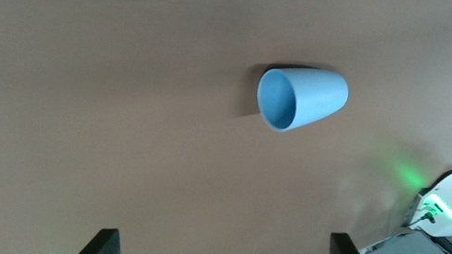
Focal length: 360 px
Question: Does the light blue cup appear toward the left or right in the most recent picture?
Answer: Right.

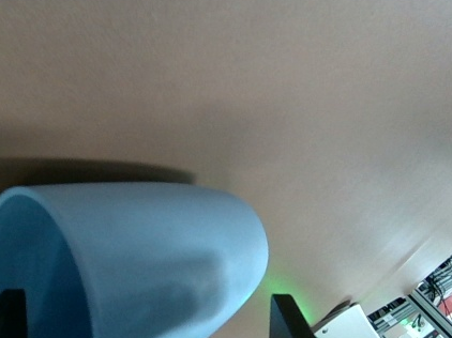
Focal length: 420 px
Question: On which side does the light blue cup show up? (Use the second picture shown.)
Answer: Left.

